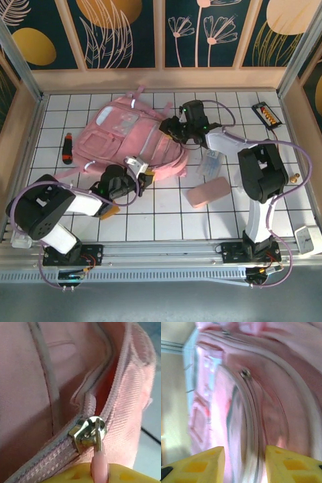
Of the spot at pixel (156, 350) and the spot at pixel (147, 461), which has the smaller depth?
spot at pixel (147, 461)
Give me the range from the camera to the spot at pixel (103, 480). Give it in inches. Leave out the unit.
3.1
Find the distance between the spot at pixel (84, 461) and the camera. Give it in inches. Leave out the unit.
3.6
The spot at pixel (70, 469) is it farther from camera than the spot at pixel (149, 431)?
no
Using depth, how far is the spot at pixel (147, 461) from the spot at pixel (156, 350)? Give it in inches. Leave out the unit.
5.5
